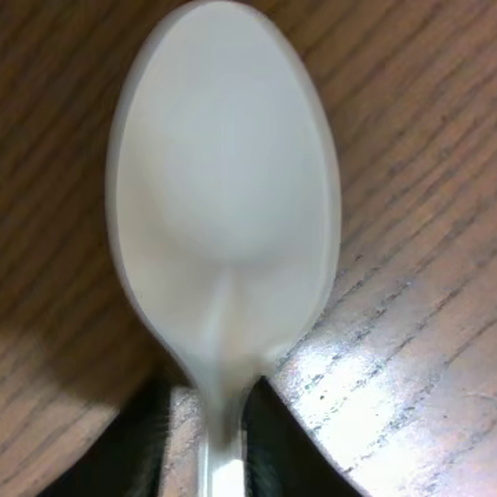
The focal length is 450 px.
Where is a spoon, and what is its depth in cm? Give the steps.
Pixel: (225, 185)
Endpoints: (112, 249), (337, 249)
Size in pixels = 337 - 112 = 225 px
Physical size ≈ 4.2 cm
Distance from the camera = focal length × physical size / size in pixels = 450 × 4.2 / 225 = 8.4 cm
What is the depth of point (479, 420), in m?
0.095
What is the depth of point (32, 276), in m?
0.089
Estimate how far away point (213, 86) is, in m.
0.075
